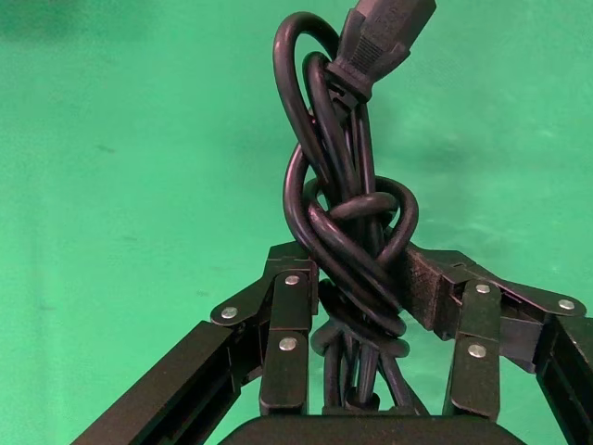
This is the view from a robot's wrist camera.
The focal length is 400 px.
I need the actual distance from the spot at pixel x=321, y=156 to the spot at pixel x=352, y=286, not the on-screen one. Use cm. Digits only. -> 5
Distance of the spot at pixel x=352, y=286 from camera < 30 centimetres? Return a boolean. -> True
Can you tell me which is farther away, the spot at pixel x=321, y=156 or the spot at pixel x=257, y=42? -> spot at pixel x=257, y=42
How far does the camera sit from the spot at pixel x=265, y=189 (cm)? Digits only. -> 21
Camera distance of the spot at pixel x=334, y=235 (cm)? Digits only. -> 13
Tell me how far into the scene the spot at pixel x=271, y=92 sits, measured from the camera. Use cm. Digits only. -> 20
